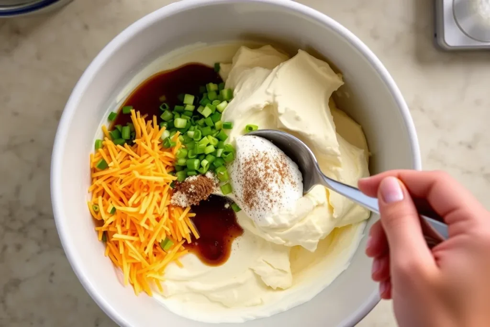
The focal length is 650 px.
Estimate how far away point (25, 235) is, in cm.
48.8
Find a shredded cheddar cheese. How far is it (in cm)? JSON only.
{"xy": [138, 205], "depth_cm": 45.7}
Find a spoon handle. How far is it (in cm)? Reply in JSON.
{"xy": [371, 204], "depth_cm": 38.0}
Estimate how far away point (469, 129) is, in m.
0.503
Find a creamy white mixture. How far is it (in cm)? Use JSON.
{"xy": [292, 226], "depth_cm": 46.0}
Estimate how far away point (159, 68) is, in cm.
48.3
